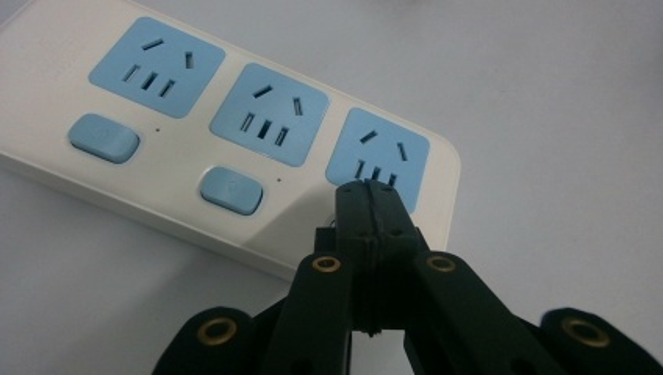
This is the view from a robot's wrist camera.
Guess how far point [460, 194] is from the lens. Answer in m. No need to be exact.
Answer: Approximately 0.16 m.
Guess how far point [357, 86] is from the lens. Answer in m. No need to be exact.
Answer: Approximately 0.17 m.
Guess how far point [351, 42] is from the lens. Answer in m. No need to be exact.
Answer: Approximately 0.18 m.
Guess how far point [286, 180] is from the lens. Answer in m. No need to be exact.
Answer: Approximately 0.11 m.
